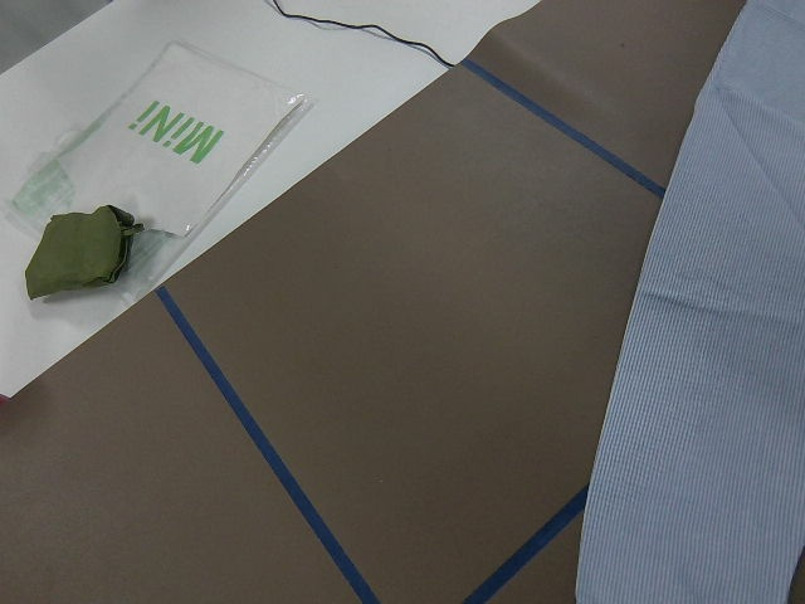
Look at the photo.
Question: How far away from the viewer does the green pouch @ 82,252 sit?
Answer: 70.5 cm

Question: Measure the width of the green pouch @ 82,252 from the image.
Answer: 12.8 cm

